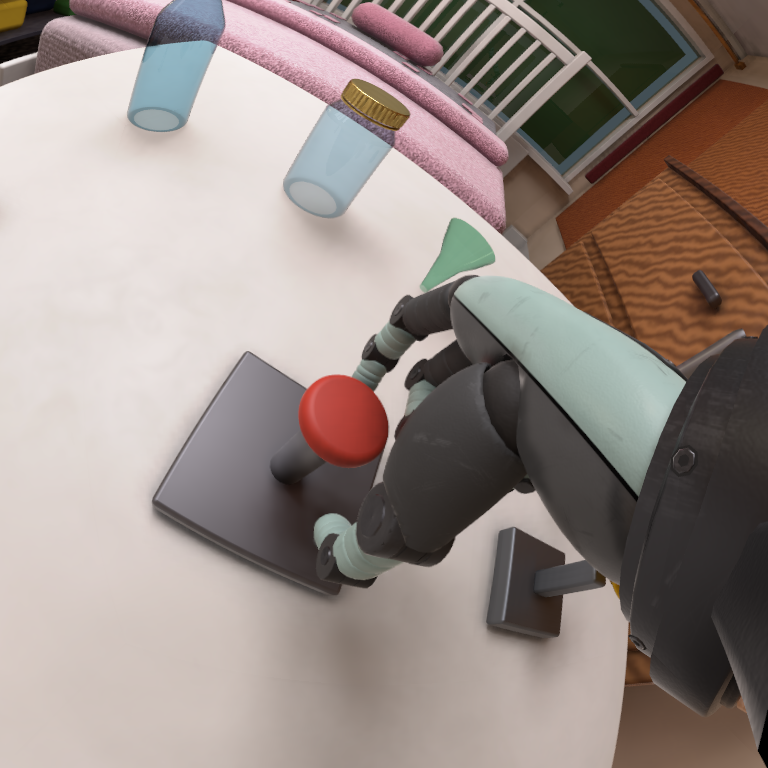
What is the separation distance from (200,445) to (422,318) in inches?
5.06

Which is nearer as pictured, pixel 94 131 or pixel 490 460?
pixel 490 460

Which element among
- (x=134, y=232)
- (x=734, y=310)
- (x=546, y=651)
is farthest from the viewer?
(x=734, y=310)

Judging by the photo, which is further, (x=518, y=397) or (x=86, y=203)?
(x=86, y=203)

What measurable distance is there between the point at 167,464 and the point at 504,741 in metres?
0.307

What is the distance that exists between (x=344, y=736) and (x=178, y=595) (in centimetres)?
12.2

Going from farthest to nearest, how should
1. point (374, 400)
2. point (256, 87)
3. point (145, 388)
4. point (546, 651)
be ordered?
1. point (256, 87)
2. point (546, 651)
3. point (145, 388)
4. point (374, 400)

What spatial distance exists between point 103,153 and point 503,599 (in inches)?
19.36

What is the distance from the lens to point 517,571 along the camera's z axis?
0.255m

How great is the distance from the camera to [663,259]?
701mm

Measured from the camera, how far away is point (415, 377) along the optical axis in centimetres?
16.7

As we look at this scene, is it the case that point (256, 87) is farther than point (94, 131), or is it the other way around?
point (256, 87)

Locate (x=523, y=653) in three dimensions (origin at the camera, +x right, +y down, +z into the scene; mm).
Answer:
(112, 217, 241)

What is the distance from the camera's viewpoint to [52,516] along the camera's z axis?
0.127 m

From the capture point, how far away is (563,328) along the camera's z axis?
7.1 centimetres

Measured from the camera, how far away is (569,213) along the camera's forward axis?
2334 mm

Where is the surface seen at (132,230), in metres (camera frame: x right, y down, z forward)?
(-0.183, -0.112, 0.222)

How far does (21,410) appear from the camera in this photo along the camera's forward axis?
0.136m

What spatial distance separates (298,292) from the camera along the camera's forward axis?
0.288 metres

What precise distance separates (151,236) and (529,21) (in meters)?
2.428

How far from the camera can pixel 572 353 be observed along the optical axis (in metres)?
0.064

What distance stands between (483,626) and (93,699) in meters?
0.251

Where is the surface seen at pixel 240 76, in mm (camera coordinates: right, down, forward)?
(-222, -475, 428)
